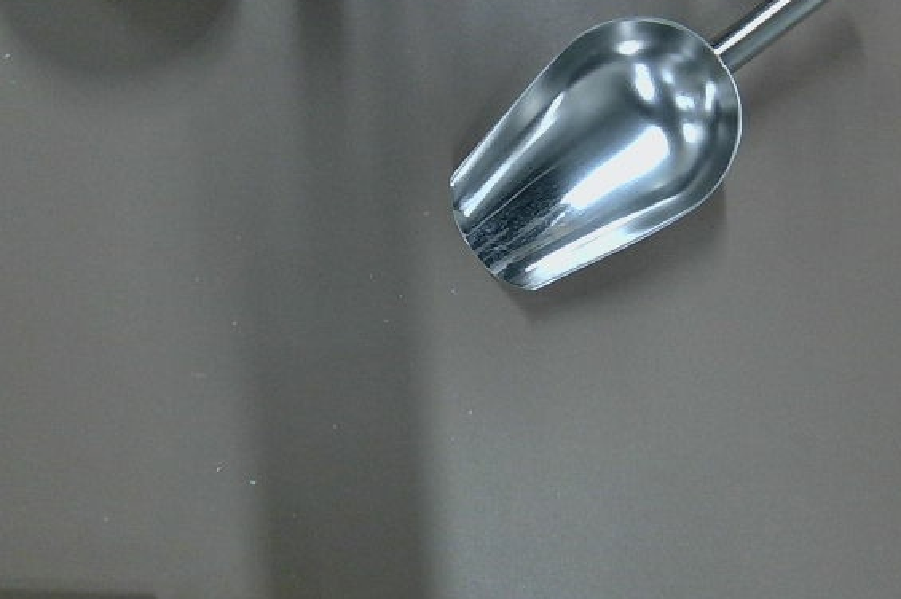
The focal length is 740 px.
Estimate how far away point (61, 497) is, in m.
0.383
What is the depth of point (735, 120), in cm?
33.5
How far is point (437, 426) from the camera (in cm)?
37.9
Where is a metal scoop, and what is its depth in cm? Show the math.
Position in the image: (617, 139)
Edge pixels: (614, 21), (737, 144)
Apparent span = sqrt((737 - 614)^2 + (144 - 21)^2) = 174 px
True span ≈ 8.1 cm
Depth = focal length * true span / apparent span = 740 * 8.1 / 174 = 34.4 cm
